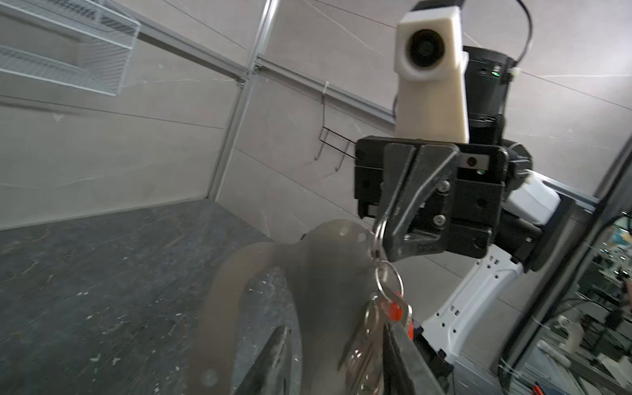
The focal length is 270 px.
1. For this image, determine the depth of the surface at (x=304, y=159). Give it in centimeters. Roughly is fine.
That's 89 cm.
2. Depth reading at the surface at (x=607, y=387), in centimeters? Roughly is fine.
Roughly 87 cm.
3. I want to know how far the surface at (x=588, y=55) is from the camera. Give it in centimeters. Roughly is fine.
It's 56 cm away.
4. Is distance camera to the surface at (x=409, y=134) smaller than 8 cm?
no
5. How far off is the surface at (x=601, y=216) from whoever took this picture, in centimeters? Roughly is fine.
Its depth is about 56 cm.
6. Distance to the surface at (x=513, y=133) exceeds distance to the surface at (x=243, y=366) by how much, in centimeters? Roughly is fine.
16 cm more distance.
